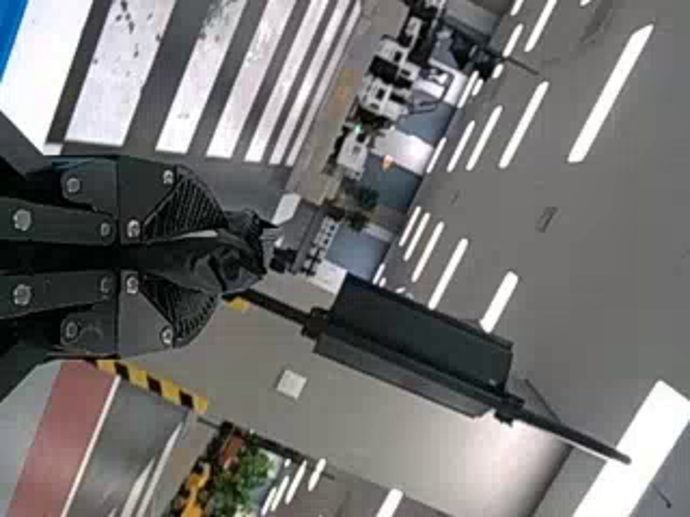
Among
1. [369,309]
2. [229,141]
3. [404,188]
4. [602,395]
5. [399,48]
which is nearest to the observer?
[369,309]

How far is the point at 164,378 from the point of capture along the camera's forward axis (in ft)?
8.12

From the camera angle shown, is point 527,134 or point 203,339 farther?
point 527,134

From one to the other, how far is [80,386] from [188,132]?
6.064 feet

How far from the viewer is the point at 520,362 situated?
336.4cm

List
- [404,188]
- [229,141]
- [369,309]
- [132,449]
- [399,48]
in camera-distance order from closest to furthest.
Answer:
1. [369,309]
2. [229,141]
3. [132,449]
4. [399,48]
5. [404,188]

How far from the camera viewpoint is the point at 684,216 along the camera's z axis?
2320 mm

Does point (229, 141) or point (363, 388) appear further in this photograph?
point (229, 141)

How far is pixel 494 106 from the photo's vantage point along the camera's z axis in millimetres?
8326

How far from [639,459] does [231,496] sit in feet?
32.24

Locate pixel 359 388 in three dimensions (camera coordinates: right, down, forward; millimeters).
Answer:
(76, 673, 2410)

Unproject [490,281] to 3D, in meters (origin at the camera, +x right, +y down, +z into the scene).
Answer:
(1.490, 0.231, 4.687)

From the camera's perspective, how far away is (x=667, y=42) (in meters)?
3.24

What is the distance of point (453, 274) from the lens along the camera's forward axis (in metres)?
6.18

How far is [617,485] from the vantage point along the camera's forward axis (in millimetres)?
2002

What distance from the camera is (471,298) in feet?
16.59

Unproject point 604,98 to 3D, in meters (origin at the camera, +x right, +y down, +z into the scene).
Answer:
(2.240, -1.387, 3.864)

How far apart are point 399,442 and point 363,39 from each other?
18.365 ft

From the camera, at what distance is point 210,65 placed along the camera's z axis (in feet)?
8.45

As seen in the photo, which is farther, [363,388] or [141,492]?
[141,492]

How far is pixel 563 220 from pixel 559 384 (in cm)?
148.0

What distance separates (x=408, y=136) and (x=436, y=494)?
1040.2cm

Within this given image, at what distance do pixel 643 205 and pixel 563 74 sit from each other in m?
3.23
